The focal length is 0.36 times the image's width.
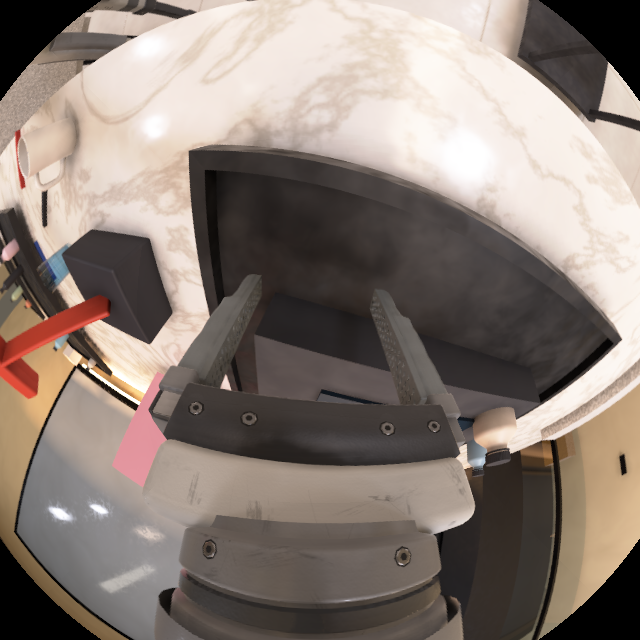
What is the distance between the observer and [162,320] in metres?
0.338

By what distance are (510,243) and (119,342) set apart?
0.949 metres

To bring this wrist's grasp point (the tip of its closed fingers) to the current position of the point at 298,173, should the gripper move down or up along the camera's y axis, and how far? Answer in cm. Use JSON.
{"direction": "up", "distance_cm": 7.1}

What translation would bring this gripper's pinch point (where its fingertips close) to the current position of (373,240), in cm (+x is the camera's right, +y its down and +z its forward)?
(4.2, -4.0, 0.0)

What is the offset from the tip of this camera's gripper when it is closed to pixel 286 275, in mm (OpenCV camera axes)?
(-29, -20, 41)

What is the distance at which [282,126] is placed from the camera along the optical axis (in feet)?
0.479

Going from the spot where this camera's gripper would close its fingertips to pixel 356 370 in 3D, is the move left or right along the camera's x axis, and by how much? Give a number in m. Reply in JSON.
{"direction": "right", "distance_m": 0.033}

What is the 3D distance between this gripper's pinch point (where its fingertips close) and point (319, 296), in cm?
5.2

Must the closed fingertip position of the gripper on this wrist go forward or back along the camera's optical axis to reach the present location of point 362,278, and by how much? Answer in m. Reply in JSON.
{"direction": "forward", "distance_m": 0.027}

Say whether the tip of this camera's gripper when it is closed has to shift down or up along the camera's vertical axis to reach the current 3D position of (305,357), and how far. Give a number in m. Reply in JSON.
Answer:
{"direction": "down", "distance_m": 0.052}

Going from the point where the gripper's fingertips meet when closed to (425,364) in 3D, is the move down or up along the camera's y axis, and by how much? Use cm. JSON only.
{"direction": "down", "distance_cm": 4.1}

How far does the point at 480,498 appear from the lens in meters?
0.747

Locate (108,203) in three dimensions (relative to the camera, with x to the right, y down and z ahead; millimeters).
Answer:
(-316, -174, 215)

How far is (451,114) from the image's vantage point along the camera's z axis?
0.359 ft

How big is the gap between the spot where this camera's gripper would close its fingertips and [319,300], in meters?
0.055

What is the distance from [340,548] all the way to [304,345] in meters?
0.168

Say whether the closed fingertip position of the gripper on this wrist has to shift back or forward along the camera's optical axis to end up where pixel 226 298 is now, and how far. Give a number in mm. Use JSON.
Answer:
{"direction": "back", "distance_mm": 42}

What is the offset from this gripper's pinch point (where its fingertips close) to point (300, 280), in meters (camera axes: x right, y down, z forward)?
(-0.016, -0.015, 0.042)

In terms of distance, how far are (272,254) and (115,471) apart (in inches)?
65.10

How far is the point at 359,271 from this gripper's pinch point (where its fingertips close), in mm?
46
